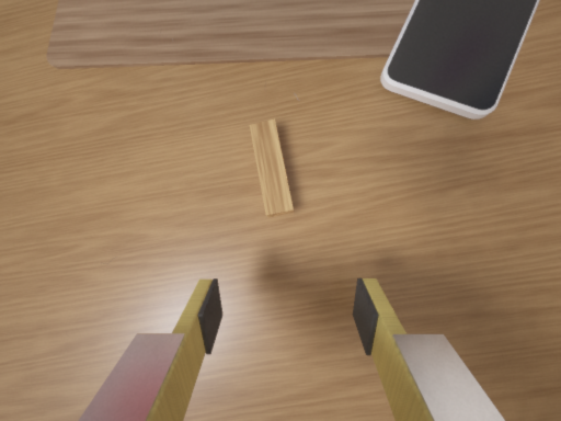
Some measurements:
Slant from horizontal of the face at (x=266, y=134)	0°
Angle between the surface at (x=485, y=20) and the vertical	90°
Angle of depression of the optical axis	79°
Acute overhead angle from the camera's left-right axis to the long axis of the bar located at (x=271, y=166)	79°
